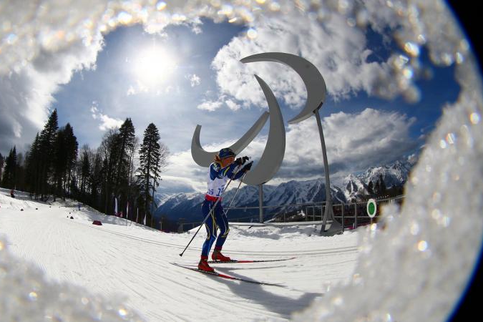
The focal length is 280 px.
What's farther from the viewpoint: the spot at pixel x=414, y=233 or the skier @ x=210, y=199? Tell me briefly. The more distant is the skier @ x=210, y=199.
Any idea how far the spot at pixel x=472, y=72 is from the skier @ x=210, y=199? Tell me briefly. About 2.95 metres, straight-line.
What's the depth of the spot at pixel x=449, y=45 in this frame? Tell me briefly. It's roughly 1.94 metres from the lens.
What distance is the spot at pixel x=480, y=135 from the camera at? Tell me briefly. 1.89 metres.
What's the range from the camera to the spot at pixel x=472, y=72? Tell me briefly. Looks like 1.95 metres.
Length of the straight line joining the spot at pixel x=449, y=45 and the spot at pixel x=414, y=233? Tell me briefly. It's about 1.31 metres.
